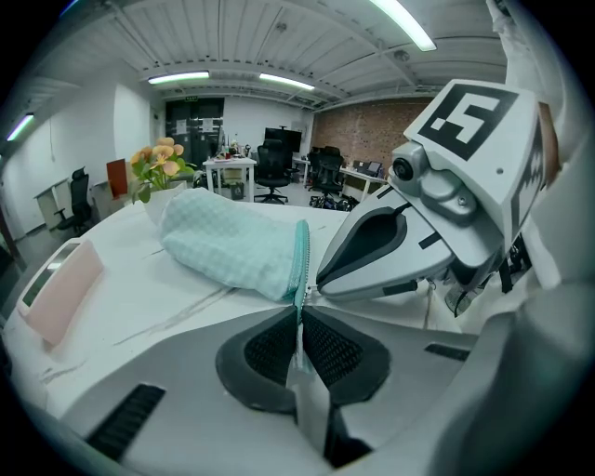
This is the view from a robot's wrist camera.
**Question:** Work out how far the pouch at (232, 244) is from the camera's viewpoint. (Unit: centimetres) Roughly is fine. Spell it out.
**Answer:** Fifteen centimetres.

**Question:** For this image, is the camera closer to the point at (195, 185) or not, when compared with the point at (393, 262)?
**Answer:** Nope.

**Question:** The point at (277, 152) and the point at (311, 109): which of them is farther from the lens?
**Answer:** The point at (311, 109).

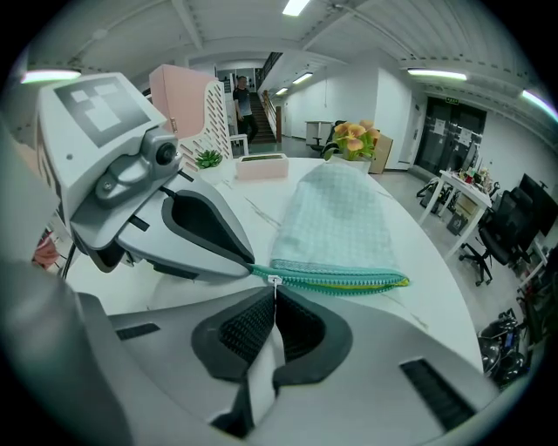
**Question:** Work out how far the zipper at (349, 281) is from the camera's viewpoint. (Unit: centimetres) Roughly is fine. Spell it out.
**Answer:** Ten centimetres.

**Question:** For this image, is the camera closer to the point at (305, 108) or not, when compared with the point at (235, 244)?
**Answer:** Nope.

**Question:** The point at (207, 208) and the point at (234, 143): which of them is farther from the lens?
**Answer:** The point at (234, 143).

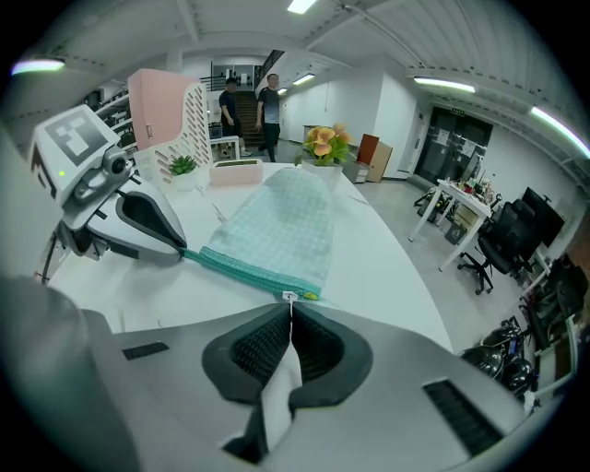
**Question:** Work out how far the point at (198, 129) is from the camera's viewpoint. (Unit: centimetres) Roughly is fine. Spell it out.
**Answer:** Thirty-four centimetres.

**Question:** For this image, is the camera closer to the pouch at (281, 225) or not, when compared with the point at (227, 209)?
**Answer:** Yep.

**Question:** The point at (398, 147) and the point at (359, 278): which of them is farther from the lens?
**Answer:** The point at (398, 147).

